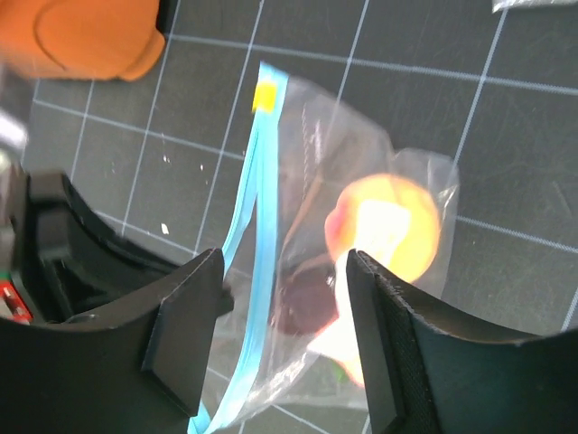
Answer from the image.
closest to cam between the point at (48, 297) and the point at (425, 31)? Return JSON.
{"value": "point at (48, 297)"}
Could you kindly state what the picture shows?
The picture shows a gripper's dark fingers over a transparent bag with a blue-edged opening and orange-coloured contents, resting on a dark gridded surface.
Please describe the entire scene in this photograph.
A clear plastic bag with a light-blue strip along its opening and a small yellow tab lies on a dark surface marked with a grid of pale lines. Rounded orange and reddish items are visible in the bag. Two dark gripper fingers extend from the bottom of the view, with a black object at the left and an orange object at the upper left.
Are the camera and the bag at (361, 154) separated by more than 50 cm? Return JSON.
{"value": false}
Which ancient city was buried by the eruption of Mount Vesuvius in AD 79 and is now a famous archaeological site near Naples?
Pompeii
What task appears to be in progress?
A gripper appears to be handling a clear zip-style bag.
